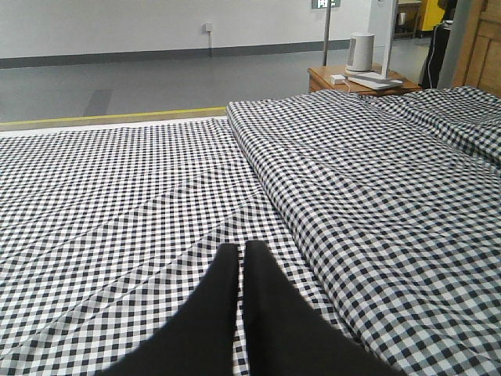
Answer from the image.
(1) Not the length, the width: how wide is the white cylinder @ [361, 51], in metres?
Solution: 0.12 m.
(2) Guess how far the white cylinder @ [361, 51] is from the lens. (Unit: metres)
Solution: 1.94 m.
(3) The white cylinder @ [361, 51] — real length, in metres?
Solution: 0.18 m.
